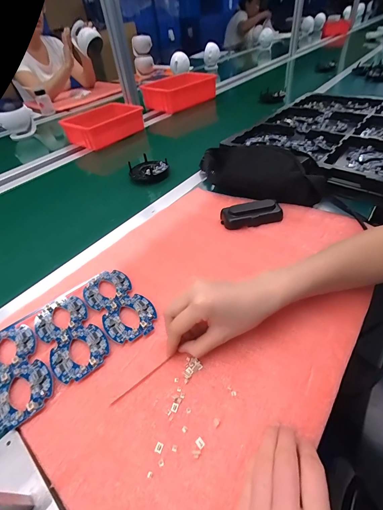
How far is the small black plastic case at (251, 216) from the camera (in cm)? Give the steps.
Opposite edges: (220, 221), (282, 209)
Real span ≈ 11.3 cm
Span in the image = √((282 − 220)² + (221 − 209)²) = 63 px
Focal length ≈ 260 px
Distance = focal length × real span / span in the image = 260 × 11.3 / 63 = 46.6 cm
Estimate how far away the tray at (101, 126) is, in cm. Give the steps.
Opposite edges: (66, 136), (142, 110)
Real span ≈ 27.7 cm
Span in the image = √((142 − 66)² + (136 − 110)²) = 80 px
Distance = focal length × real span / span in the image = 260 × 27.7 / 80 = 90.0 cm
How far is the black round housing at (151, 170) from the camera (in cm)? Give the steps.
Opposite edges: (129, 168), (169, 168)
Real span ≈ 10.4 cm
Span in the image = 169 − 129 = 40 px
Distance = focal length × real span / span in the image = 260 × 10.4 / 40 = 67.6 cm
